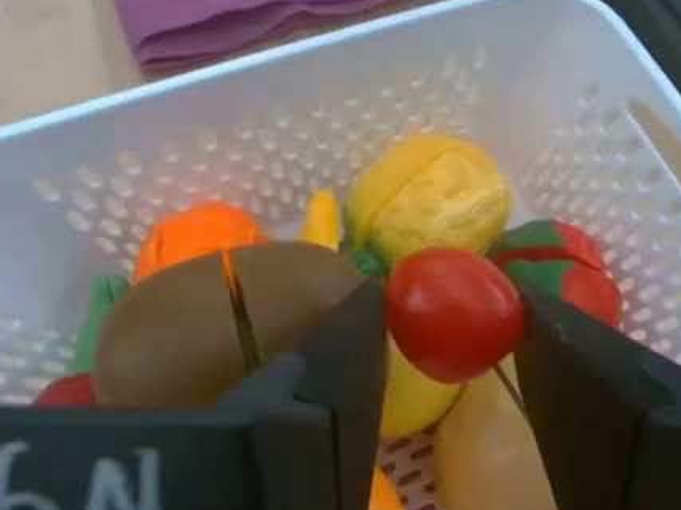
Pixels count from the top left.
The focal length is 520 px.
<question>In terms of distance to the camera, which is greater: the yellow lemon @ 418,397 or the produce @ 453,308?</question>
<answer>The yellow lemon is the farther one.</answer>
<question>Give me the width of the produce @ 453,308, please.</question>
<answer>Looks like 0.026 m.</answer>
